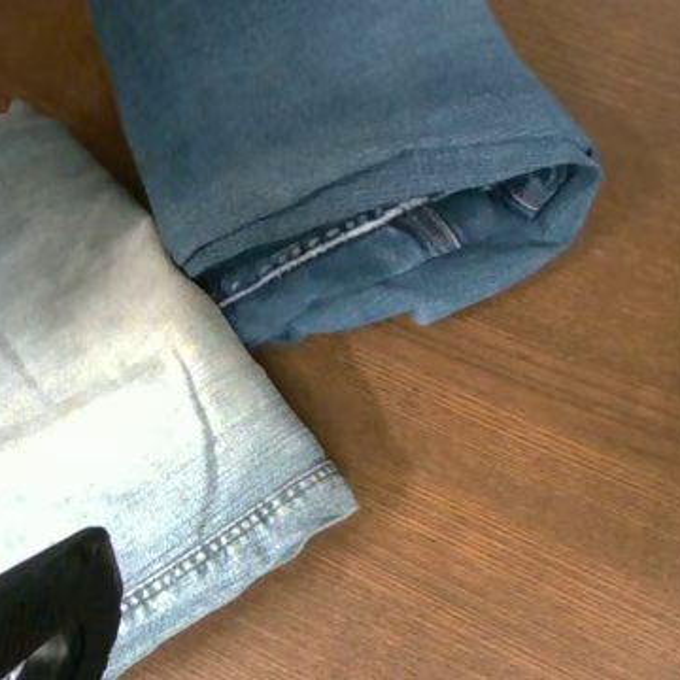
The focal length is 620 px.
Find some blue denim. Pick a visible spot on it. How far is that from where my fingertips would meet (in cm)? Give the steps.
Where the fingertips would meet: pixel (414, 558), depth ≈ 9.5 cm
Blue denim: pixel (367, 159), depth ≈ 25.2 cm
Forward = object depth − fingertip depth = 25.2 − 9.5 = 15.7 cm
Right of the fingertips ≈ -2.1 cm
Down from the fingertips ≈ -10.8 cm
Distance = √(forward² + right² + down²) = √(15.7² + (-2.1)² + (-10.8)²) = 19.2 cm
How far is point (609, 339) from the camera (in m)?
0.294
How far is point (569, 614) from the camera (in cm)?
25.5
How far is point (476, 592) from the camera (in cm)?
25.9
